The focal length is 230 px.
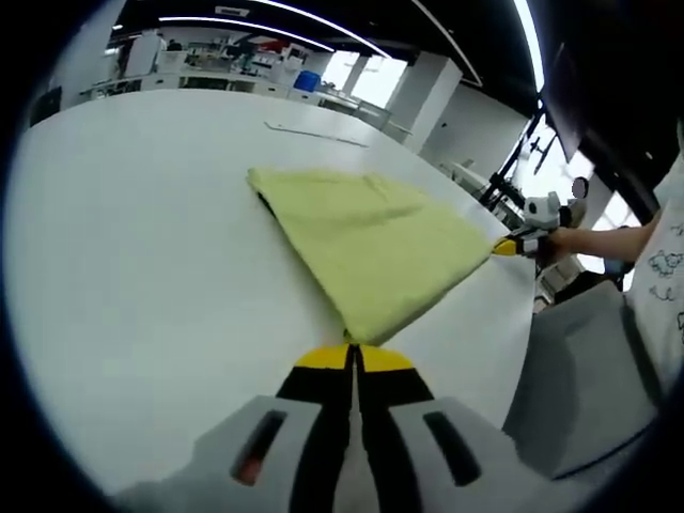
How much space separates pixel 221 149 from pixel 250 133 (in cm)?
11.2

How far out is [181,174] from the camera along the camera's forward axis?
0.184 meters

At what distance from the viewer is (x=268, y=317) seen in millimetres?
127

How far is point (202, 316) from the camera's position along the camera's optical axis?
10.6cm

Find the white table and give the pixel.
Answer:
(139,257)

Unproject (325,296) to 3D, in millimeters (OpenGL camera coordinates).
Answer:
(-19, -32, -157)

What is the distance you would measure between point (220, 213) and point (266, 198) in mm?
51

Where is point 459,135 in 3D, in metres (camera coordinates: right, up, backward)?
(2.431, 2.651, -4.219)

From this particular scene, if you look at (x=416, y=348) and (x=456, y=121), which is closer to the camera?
(x=416, y=348)

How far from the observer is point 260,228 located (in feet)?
0.594

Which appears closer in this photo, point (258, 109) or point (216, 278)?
point (216, 278)

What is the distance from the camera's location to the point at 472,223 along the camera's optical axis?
18.96 inches

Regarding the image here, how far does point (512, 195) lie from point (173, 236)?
1077 mm

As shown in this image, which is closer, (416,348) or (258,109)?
(416,348)

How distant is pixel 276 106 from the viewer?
0.632 metres

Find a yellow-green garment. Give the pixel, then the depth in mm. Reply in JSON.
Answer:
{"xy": [369, 237], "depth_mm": 221}

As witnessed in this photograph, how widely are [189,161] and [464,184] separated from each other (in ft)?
8.419

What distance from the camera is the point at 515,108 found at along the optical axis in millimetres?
3154

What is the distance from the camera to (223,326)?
0.109 metres
